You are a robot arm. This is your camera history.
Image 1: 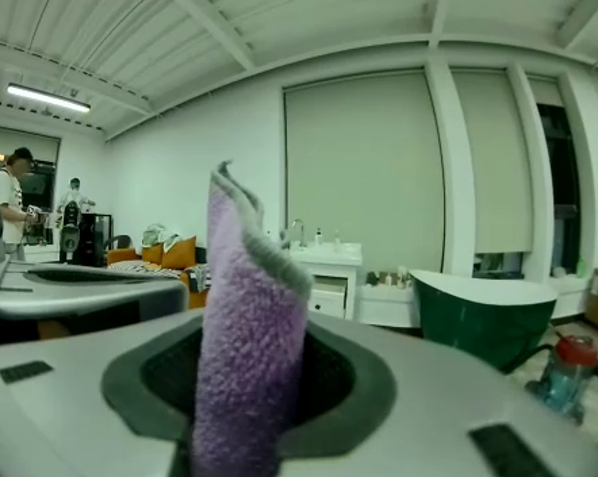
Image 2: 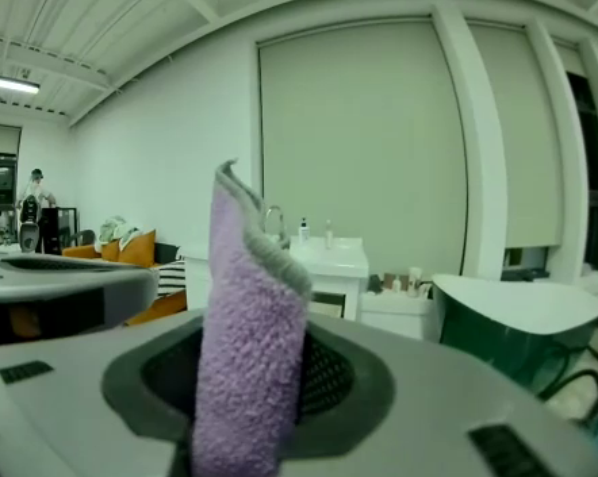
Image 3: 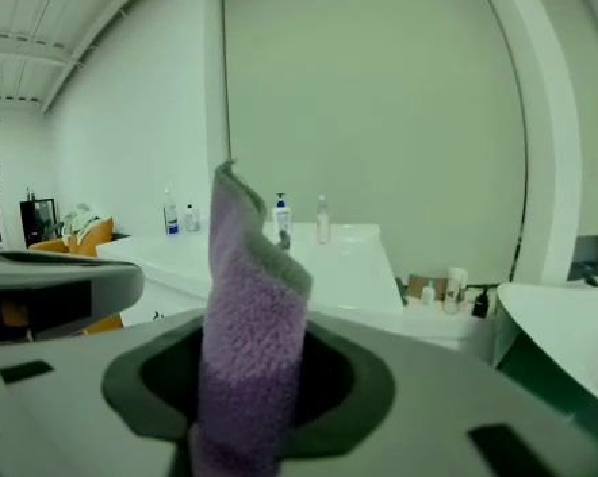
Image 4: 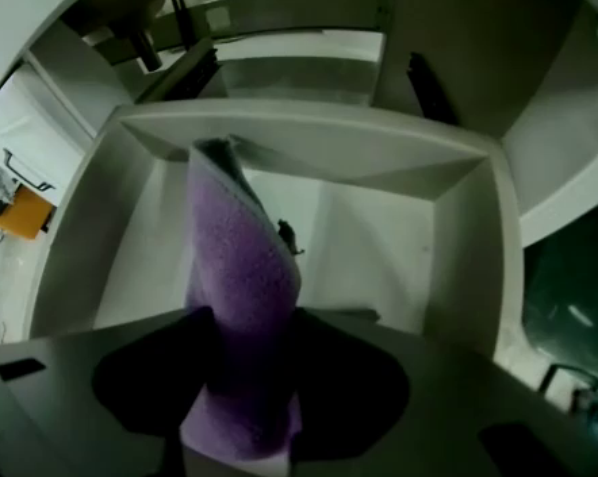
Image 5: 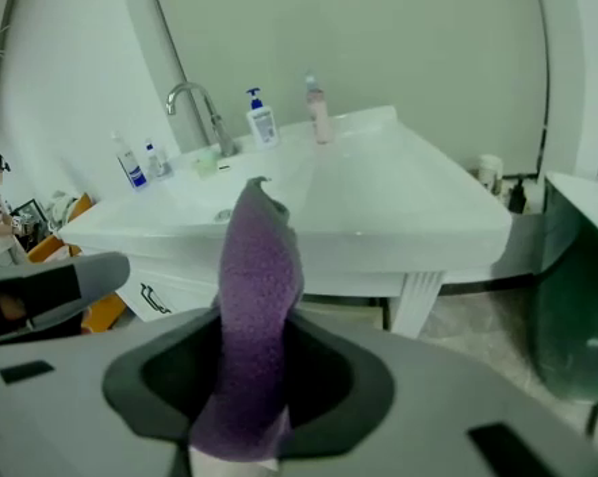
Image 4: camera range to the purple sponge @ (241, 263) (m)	0.08
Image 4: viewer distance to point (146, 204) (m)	0.13
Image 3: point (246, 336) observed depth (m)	0.07
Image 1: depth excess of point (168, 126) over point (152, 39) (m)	1.20
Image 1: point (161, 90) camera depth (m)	1.94
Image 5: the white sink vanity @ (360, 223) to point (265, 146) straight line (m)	0.43
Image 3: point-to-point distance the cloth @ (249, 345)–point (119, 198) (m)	1.72
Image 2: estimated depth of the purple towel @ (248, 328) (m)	0.07
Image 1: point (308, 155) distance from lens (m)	1.98
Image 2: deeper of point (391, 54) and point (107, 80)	point (107, 80)
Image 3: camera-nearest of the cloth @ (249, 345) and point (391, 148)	cloth @ (249, 345)
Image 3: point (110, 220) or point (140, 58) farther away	point (110, 220)
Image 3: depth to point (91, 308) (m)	0.07
